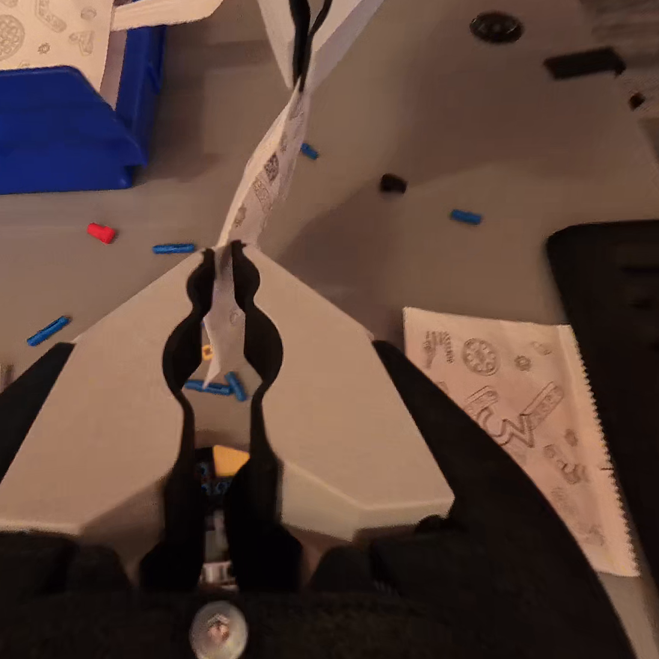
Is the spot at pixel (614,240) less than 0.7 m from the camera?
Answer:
yes
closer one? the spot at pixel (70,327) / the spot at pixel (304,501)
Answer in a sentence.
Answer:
Looking at the spot at pixel (70,327) and the spot at pixel (304,501), what sits nearer the lens is the spot at pixel (304,501).
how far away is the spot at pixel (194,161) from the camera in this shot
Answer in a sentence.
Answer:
From where the picture was taken, the spot at pixel (194,161) is about 0.299 m away.
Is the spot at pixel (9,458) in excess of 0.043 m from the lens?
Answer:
yes
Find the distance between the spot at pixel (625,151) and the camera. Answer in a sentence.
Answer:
The spot at pixel (625,151) appears at a camera distance of 0.329 m.
